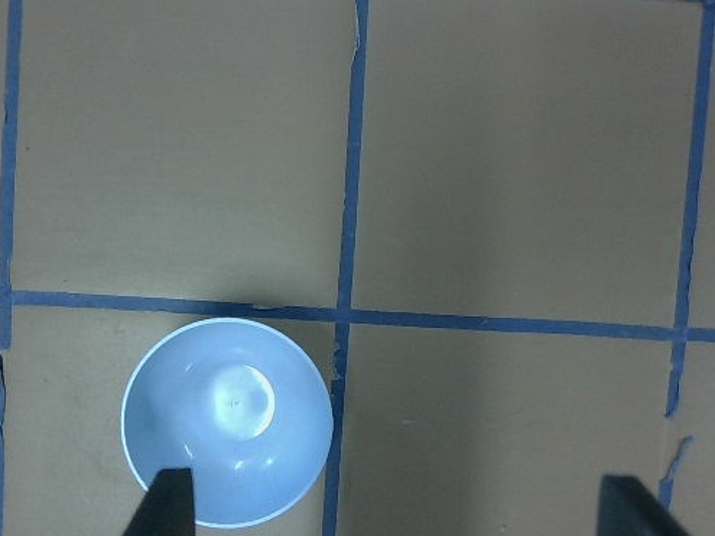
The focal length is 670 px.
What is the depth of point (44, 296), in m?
0.48
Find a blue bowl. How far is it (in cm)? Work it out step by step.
Location: (226, 399)
Edges: (140, 364), (316, 477)
Apparent span = √((316 − 140)² + (477 − 364)²) = 209 px
Physical span ≈ 13.6 cm
Distance = focal length × physical span ÷ apparent span = 670 × 13.6 ÷ 209 = 43.6 cm
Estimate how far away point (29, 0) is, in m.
0.47
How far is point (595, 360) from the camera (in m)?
0.48
